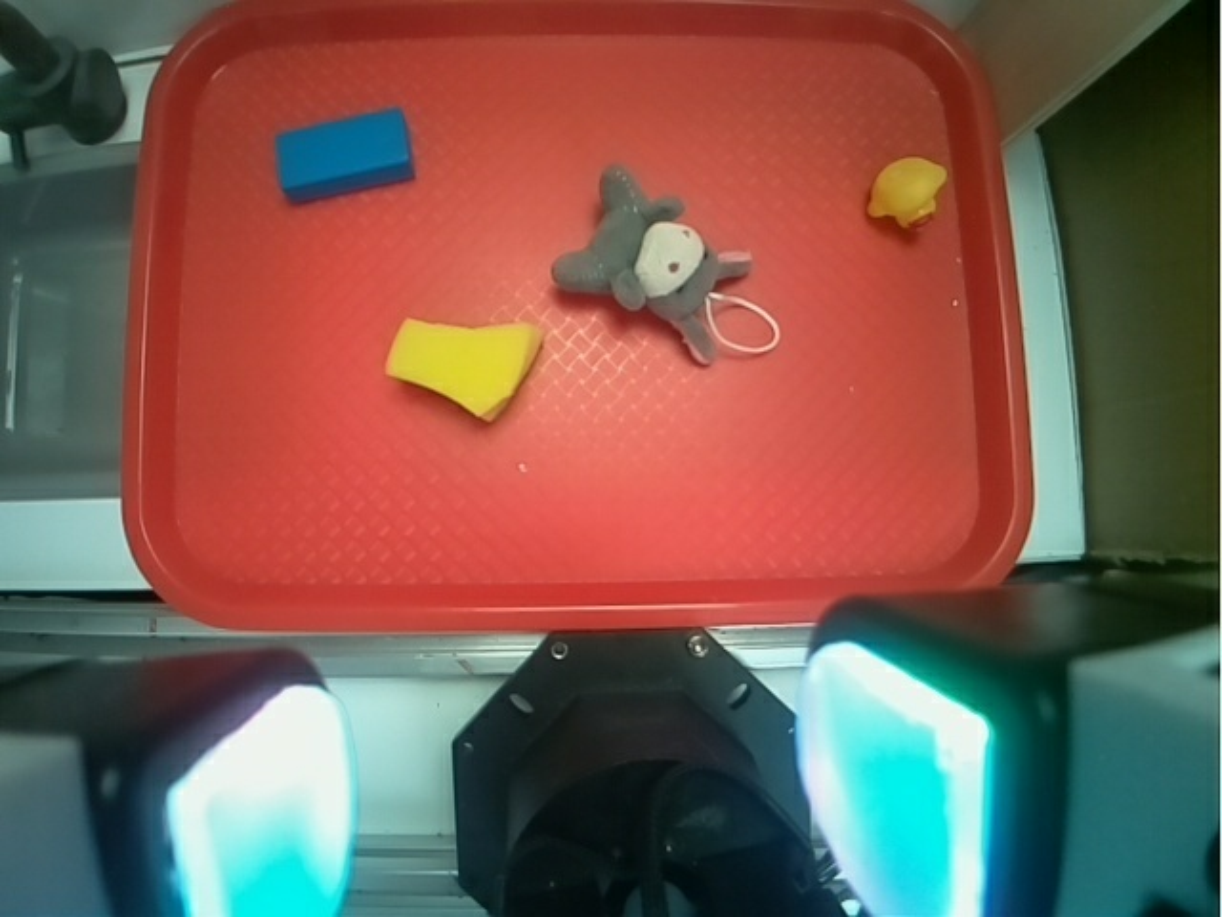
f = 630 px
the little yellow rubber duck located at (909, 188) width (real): 0.029 m
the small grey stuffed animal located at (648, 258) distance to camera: 0.275 m
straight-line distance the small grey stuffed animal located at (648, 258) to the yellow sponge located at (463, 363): 0.094 m
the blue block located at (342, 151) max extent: 0.064 m
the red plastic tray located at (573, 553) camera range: 0.288 m
